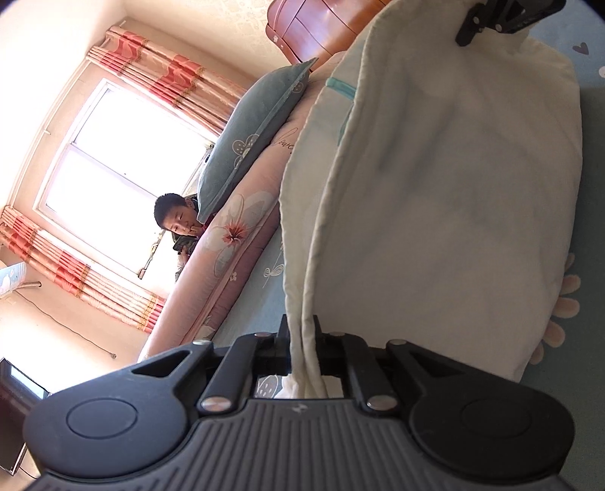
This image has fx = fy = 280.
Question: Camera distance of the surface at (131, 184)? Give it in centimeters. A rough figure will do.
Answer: Looks like 213 centimeters.

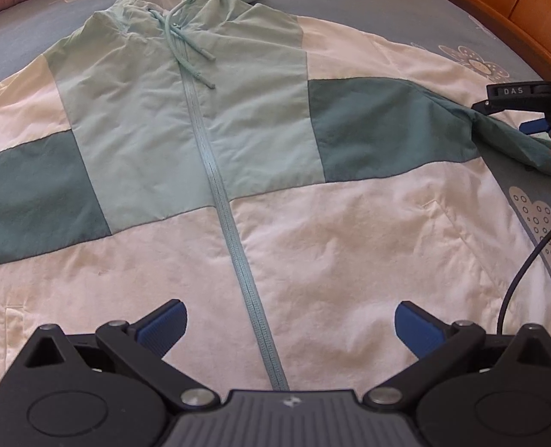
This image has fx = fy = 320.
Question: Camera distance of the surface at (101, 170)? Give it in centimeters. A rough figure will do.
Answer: Looks like 21 centimeters.

